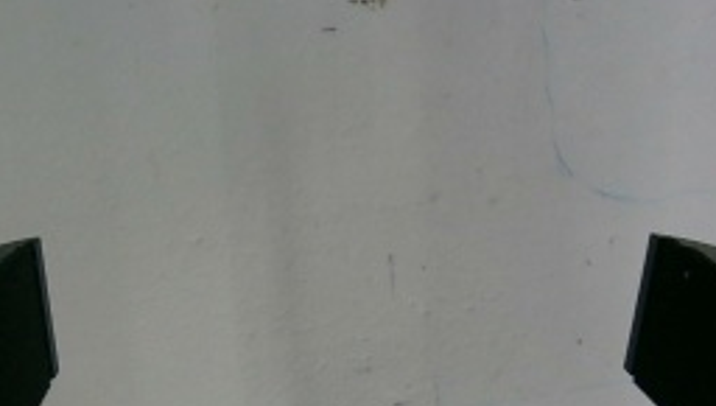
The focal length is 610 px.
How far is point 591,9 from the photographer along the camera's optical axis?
0.228m

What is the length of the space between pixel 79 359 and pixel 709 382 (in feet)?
0.645

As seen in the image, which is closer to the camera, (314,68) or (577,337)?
(314,68)

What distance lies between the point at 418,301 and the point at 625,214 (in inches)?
3.29

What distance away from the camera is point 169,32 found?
20.2cm

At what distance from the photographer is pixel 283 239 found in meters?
0.219

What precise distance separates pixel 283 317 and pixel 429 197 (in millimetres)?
69

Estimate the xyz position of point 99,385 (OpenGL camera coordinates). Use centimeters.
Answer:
(-9.7, -6.8, -21.4)

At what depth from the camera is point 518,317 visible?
0.790ft

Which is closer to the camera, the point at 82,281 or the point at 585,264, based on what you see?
the point at 82,281

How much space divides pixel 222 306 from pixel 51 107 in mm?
93

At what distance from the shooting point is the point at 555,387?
0.814 feet

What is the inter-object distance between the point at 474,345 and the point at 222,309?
0.319ft

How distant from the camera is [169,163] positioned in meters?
0.208

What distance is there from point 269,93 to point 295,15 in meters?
0.028

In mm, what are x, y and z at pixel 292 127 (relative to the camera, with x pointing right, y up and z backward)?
(-24, 27, -214)

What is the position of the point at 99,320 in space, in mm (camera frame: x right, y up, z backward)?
(-95, -43, -211)

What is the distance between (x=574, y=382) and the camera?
0.249 m

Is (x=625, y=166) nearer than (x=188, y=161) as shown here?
No

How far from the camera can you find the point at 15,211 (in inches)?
7.87

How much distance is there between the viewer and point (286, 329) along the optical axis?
8.84 inches
